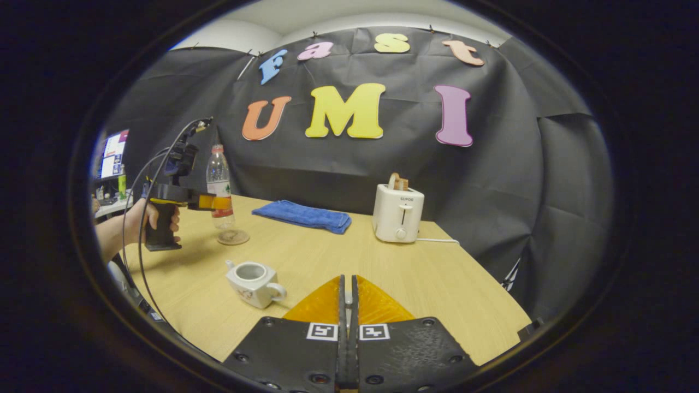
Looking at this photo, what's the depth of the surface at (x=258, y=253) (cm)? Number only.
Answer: 34.6
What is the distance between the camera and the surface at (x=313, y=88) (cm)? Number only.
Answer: 68.4
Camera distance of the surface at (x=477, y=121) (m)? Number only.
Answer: 0.485
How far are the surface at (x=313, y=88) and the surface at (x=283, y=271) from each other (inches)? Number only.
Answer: 35.1
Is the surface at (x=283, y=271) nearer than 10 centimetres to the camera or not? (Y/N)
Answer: N.
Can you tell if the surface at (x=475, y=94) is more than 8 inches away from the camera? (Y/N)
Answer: Y.
